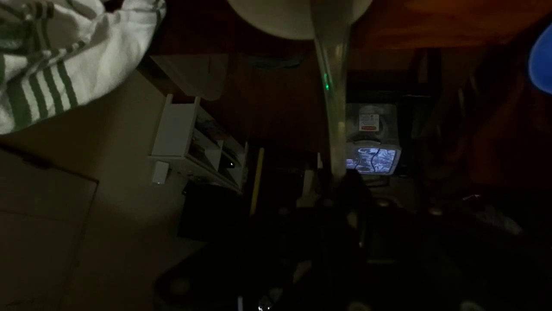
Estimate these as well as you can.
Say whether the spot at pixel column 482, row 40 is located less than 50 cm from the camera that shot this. Yep.
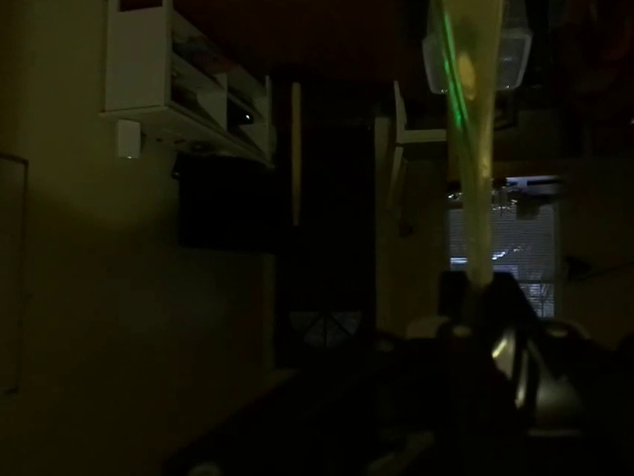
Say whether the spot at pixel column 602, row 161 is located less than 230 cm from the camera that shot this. Nope.
